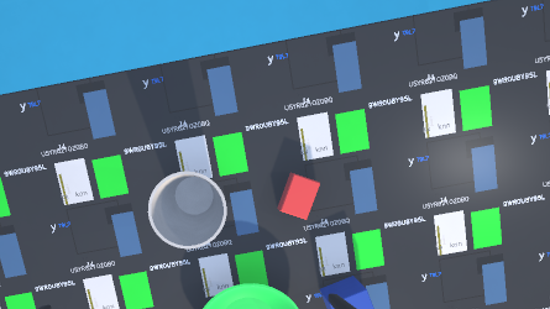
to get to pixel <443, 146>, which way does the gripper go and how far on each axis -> Right by 29.9 centimeters; up by 6.0 centimeters; forward by 31.6 centimeters
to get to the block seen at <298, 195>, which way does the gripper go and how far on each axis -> Right by 11.7 centimeters; up by 0.1 centimeters; forward by 30.0 centimeters
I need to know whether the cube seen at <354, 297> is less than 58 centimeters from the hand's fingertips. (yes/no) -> Yes
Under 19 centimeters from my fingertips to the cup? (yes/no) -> No
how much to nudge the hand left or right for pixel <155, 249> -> Left by 5.8 centimeters
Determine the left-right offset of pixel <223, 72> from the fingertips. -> Right by 2.9 centimeters
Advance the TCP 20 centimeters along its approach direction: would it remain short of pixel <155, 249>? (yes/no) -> Yes
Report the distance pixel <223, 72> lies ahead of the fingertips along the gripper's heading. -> 32.5 centimeters
